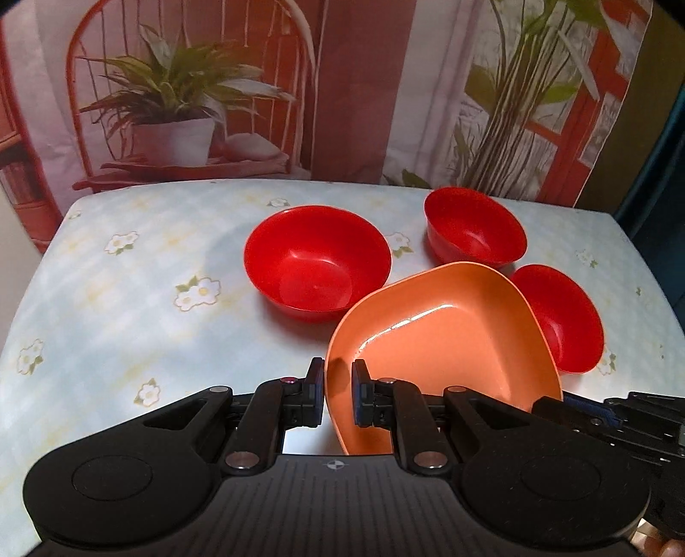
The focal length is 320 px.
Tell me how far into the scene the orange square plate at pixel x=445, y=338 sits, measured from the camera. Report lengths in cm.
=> Roughly 18.2 cm from the viewpoint.
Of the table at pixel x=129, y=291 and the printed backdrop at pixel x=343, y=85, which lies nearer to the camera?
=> It looks like the table is nearer.
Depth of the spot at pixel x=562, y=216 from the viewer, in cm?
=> The depth is 40.8 cm.
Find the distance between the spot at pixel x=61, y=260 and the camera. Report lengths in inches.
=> It's about 11.1 in away.
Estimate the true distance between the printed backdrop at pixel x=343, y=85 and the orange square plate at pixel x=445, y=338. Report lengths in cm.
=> Roughly 33.5 cm.
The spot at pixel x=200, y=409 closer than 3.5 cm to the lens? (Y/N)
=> N
